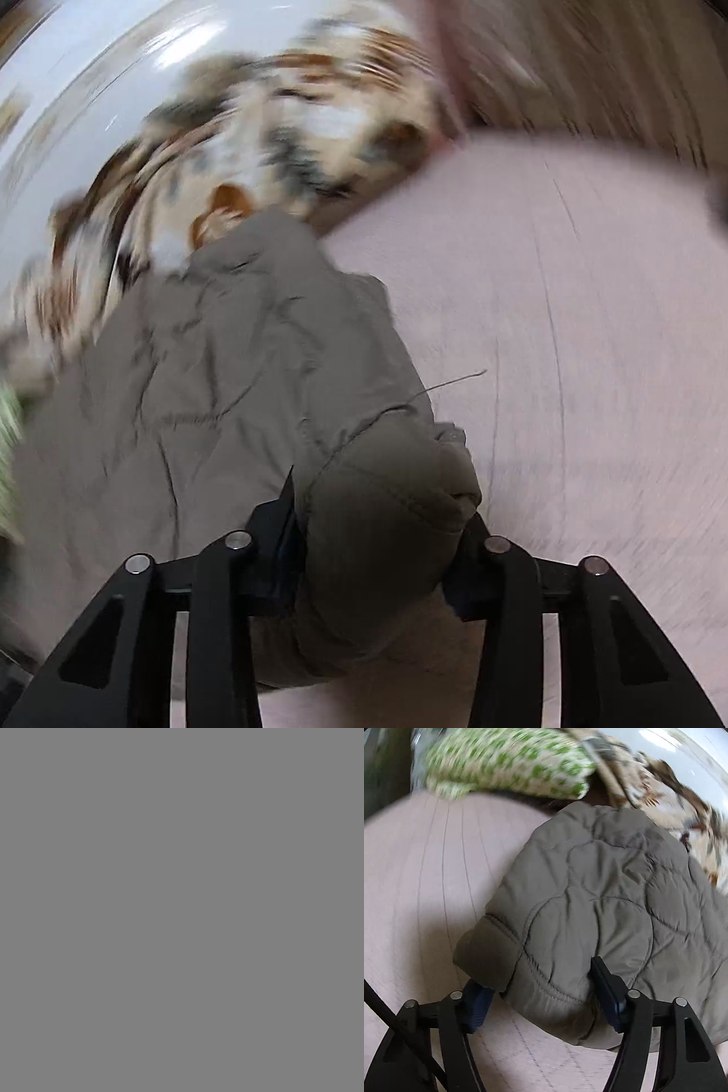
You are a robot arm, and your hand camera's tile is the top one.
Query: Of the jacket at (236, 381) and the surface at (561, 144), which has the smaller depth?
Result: The jacket at (236, 381) is closest.
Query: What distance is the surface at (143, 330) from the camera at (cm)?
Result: Its depth is about 19.7 cm.
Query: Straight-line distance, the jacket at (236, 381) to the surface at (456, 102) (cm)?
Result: Around 53.2 cm.
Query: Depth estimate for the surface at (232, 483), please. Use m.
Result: It's about 0.122 m away.
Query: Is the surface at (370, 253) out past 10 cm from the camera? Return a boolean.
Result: true
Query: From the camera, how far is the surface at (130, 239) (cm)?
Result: 37.4 cm, roughly.
